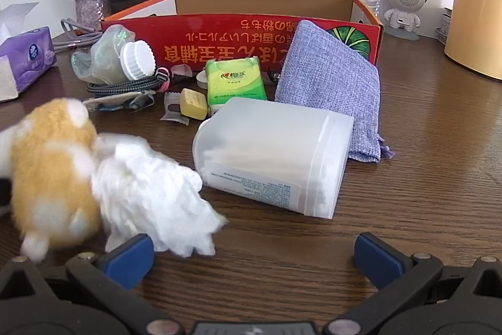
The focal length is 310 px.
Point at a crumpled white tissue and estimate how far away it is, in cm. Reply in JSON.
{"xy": [155, 193], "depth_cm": 12.5}
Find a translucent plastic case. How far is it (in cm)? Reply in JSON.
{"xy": [275, 156], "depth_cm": 16.5}
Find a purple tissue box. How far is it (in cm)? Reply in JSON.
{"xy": [11, 66], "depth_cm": 29.8}
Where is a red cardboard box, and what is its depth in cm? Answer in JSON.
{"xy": [238, 48], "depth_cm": 31.9}
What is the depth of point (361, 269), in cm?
12.5
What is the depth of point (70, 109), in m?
0.152
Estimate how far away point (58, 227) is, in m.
0.132
